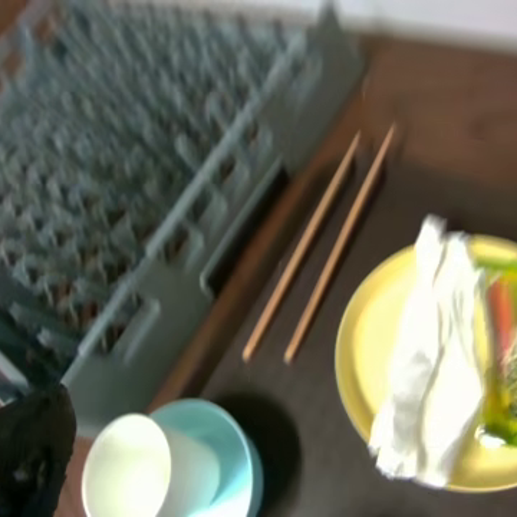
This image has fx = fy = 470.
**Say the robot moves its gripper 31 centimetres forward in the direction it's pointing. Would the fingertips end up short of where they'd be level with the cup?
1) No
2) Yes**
1

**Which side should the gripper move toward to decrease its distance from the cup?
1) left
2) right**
1

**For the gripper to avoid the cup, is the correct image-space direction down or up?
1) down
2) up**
2

